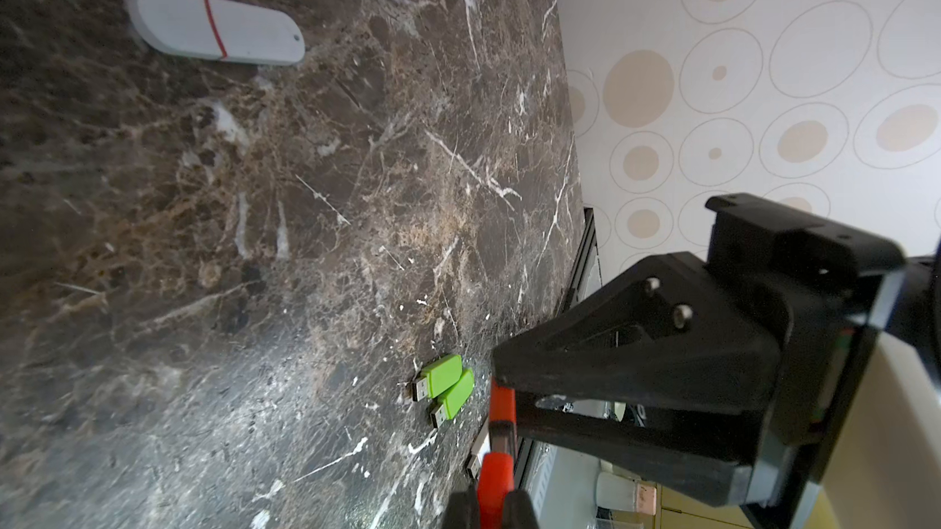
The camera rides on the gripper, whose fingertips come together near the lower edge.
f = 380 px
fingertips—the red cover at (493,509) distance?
8mm

